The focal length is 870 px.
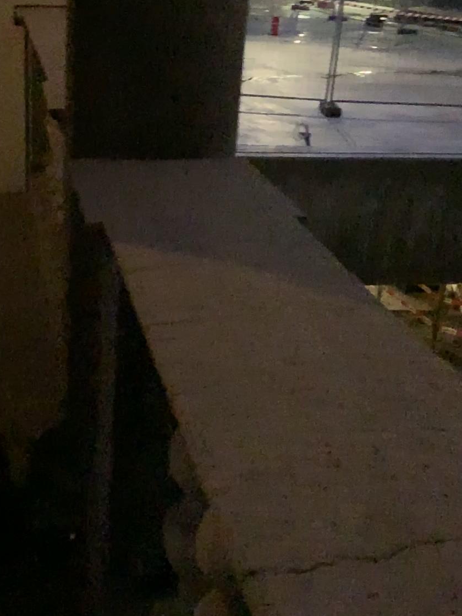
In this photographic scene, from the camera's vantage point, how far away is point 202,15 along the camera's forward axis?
1.81 metres

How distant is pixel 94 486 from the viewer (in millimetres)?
2107

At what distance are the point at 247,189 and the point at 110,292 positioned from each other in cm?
42

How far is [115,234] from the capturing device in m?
1.37

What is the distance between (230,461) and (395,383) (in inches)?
9.9

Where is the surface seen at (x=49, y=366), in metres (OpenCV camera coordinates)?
(-0.62, 0.20, 2.99)

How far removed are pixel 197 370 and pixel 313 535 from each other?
29 centimetres

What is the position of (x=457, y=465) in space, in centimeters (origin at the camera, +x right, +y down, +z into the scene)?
(22, 15, 87)

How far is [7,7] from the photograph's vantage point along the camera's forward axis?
4.25 metres

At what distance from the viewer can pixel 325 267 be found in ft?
4.38

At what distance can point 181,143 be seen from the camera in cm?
191

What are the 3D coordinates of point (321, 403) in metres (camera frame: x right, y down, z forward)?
(0.10, 0.10, 0.95)

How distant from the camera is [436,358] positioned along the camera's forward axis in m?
1.13

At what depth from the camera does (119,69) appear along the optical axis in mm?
1827

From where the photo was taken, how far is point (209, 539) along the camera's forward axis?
4.08 feet
